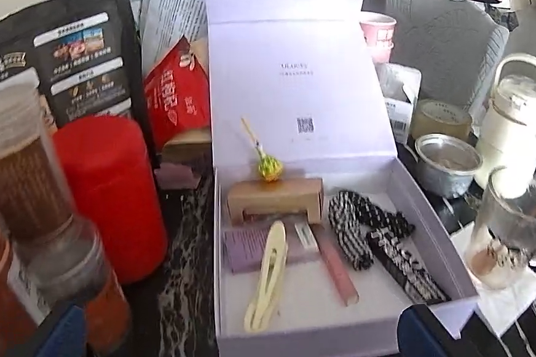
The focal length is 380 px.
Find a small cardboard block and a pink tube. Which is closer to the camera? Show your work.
Small cardboard block: at (276, 199), depth ≈ 38.9 cm
Pink tube: at (337, 268), depth ≈ 35.3 cm
Comparison: 35.3 < 38.9
Closer to the camera: pink tube
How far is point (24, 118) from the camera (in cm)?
20.5
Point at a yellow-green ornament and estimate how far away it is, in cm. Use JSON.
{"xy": [270, 166], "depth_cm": 40.6}
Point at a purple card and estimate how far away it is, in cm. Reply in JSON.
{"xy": [250, 249], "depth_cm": 37.5}
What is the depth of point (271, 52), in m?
0.475
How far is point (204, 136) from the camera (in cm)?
45.2
